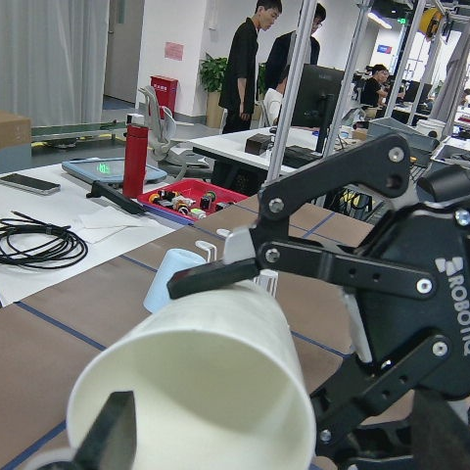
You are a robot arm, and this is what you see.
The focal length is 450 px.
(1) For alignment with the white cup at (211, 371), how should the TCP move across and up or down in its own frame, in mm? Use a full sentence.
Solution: Aligning the claw with the white cup at (211, 371) in the gripper's frame takes 25 mm to the left and 2 mm up.
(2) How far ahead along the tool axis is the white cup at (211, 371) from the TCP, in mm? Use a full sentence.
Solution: For the fingertips to be even with the white cup at (211, 371), the arm must advance 20 mm.
